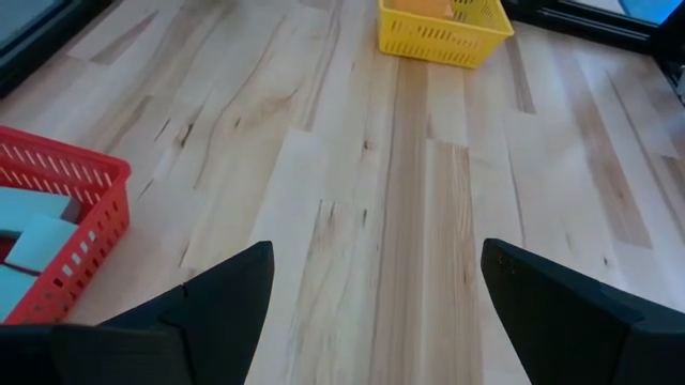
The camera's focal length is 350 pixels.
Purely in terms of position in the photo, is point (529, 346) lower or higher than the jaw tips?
Lower
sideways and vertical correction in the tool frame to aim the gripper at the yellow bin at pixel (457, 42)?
Right 11.4 cm and up 8.6 cm
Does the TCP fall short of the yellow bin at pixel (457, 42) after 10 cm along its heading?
Yes
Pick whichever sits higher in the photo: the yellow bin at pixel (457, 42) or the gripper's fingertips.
The yellow bin at pixel (457, 42)
